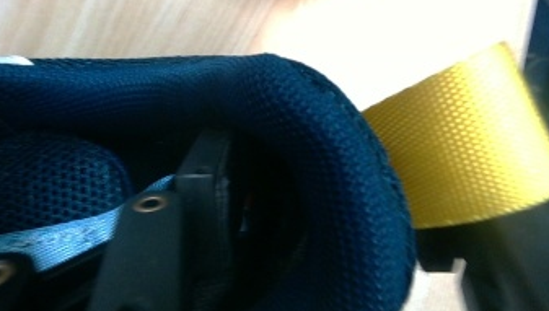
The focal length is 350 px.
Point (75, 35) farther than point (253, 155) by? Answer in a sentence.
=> Point (75, 35) is more remote from the camera than point (253, 155) by 5.0 cm.
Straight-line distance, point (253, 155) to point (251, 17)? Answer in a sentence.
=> Taking depth into account, point (253, 155) and point (251, 17) are 8.8 cm apart.
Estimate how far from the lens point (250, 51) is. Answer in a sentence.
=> The estimated depth of point (250, 51) from the camera is 15.9 cm.
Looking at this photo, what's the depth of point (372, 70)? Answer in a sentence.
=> The camera is separated from point (372, 70) by 16.4 cm.
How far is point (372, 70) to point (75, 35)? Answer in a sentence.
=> The distance separating point (372, 70) and point (75, 35) is roughly 13.1 cm.
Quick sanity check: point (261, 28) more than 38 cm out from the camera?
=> Nope.
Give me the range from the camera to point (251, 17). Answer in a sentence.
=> Point (251, 17) has a depth from the camera of 16.2 cm.
